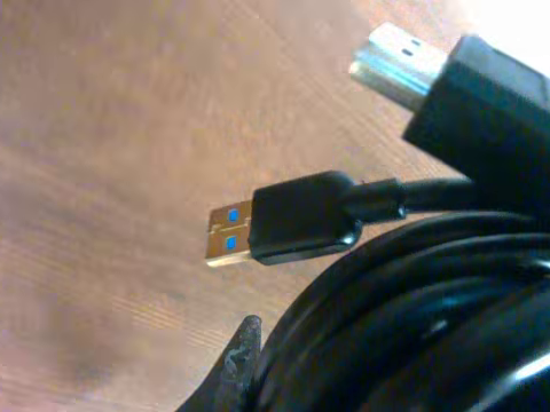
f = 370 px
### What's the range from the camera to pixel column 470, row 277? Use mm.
74 millimetres

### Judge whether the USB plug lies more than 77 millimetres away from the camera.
Yes

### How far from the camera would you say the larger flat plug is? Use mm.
72 millimetres

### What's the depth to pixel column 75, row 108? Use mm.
198 millimetres

